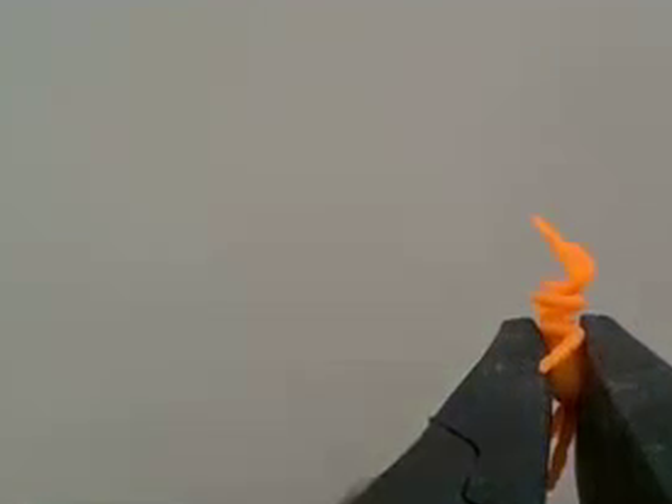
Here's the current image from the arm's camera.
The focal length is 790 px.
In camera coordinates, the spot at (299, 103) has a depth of 23 cm.
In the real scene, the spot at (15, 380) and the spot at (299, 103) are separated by 10 cm, point to point.
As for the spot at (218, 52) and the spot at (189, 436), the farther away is the spot at (218, 52).
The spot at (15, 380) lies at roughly 20 cm from the camera.
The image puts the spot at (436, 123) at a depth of 23 cm.
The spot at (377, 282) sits 21 cm from the camera.
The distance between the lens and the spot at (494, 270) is 21 cm.
